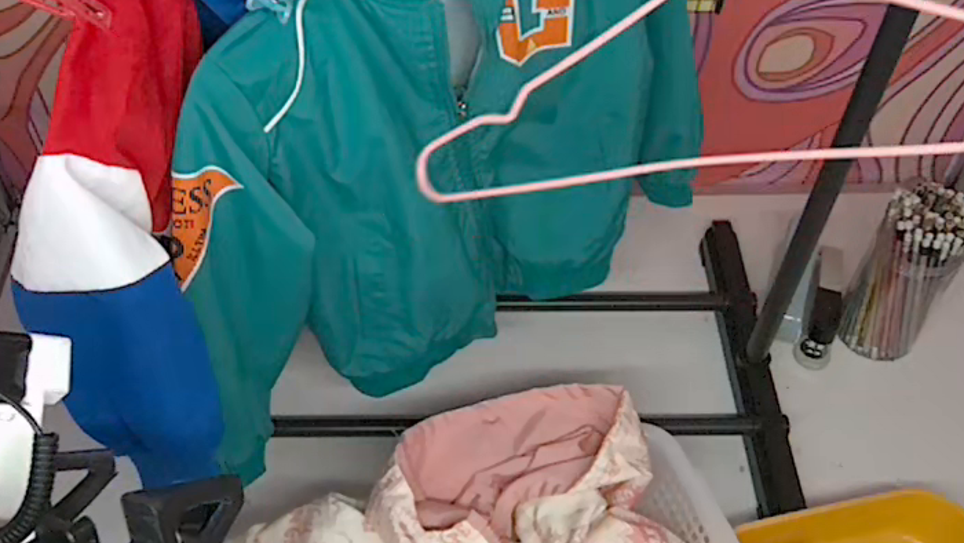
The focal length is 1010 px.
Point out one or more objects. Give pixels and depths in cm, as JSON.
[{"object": "black clothes rack", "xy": [763, 330], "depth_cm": 99.4}, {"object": "cup of pencils", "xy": [927, 229], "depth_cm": 94.9}, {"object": "small black bottle", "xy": [825, 316], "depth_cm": 105.5}, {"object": "red clothespin on blue jacket", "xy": [80, 4], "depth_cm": 54.8}]
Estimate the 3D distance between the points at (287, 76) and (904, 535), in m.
0.693
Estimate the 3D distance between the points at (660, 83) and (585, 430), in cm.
30.2
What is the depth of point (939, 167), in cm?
126.2
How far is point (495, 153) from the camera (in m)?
0.817
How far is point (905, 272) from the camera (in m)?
0.982
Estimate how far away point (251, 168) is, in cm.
64.5
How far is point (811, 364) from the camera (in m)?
1.070
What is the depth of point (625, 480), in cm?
83.6
